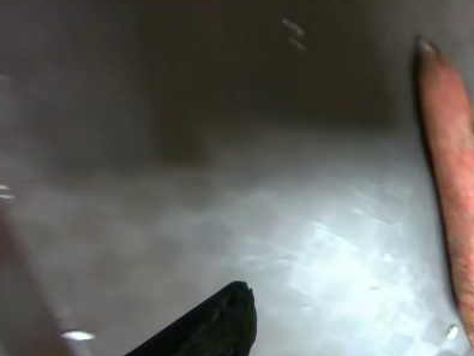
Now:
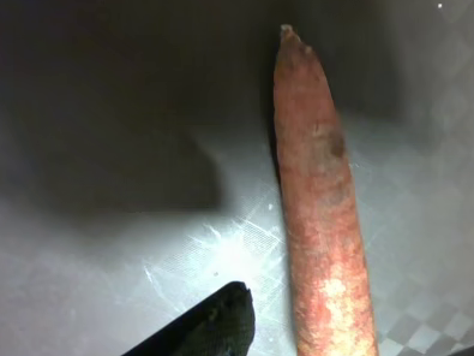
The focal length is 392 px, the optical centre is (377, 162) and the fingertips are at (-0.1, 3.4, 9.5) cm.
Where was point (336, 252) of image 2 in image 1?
out of view
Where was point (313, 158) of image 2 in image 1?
[460, 139]
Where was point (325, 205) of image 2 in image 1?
out of view
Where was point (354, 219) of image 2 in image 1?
out of view
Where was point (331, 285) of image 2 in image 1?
out of view
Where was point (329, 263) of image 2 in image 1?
out of view
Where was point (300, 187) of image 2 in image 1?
[453, 162]
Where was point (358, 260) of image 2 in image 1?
out of view
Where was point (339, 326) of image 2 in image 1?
out of view
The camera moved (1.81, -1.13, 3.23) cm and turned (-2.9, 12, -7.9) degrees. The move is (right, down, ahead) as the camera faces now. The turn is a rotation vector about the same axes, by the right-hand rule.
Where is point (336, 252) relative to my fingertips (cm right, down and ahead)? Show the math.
Same point in image 1: out of view, so can't triangulate
Depth ≈ 10.9 cm
Right of the camera = (x − centre x) × depth / focal length = (336 − 377) × 10.9 / 392 = -1.1 cm
Down from the camera = (y − centre y) × depth / focal length = (252 − 162) × 10.9 / 392 = 2.5 cm
Offset = (right, down, depth) − fingertips = (-1.1, 2.5, 10.9) − (-0.1, 3.4, 9.5) = (-1.0, -0.9, 1.4) cm
Would closing now pinch that exact spot? no
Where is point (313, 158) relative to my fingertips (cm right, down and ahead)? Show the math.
Same point in image 1: (460, 139)
Lens distortion: small
With the camera's turn undone = (460, 139) rotated by (2.9, -12, 7.9) degrees = (381, 126)
Shift in x = 381 − 313 = 68 px
Pixels from centre = 381 − 377 = 4 px
Depth = (focal length × move right − pixels from centre × move ahead) / shift = (392 × 1.81 − 4 × 3.23) / 68 = (709.52 − 12.92) / 68 = 696.6 / 68 = 10.2 cm
Right of the camera = (x − centre x) × depth / focal length = (313 − 377) × 10.2 / 392 = -1.7 cm
Down from the camera = (y − centre y) × depth / focal length = (158 − 162) × 10.2 / 392 = -0.1 cm
Offset = (right, down, depth) − fingertips = (-1.7, -0.1, 10.2) − (-0.1, 3.4, 9.5) = (-1.6, -3.5, 0.7) cm
Would closing now pinch that exact spot? no
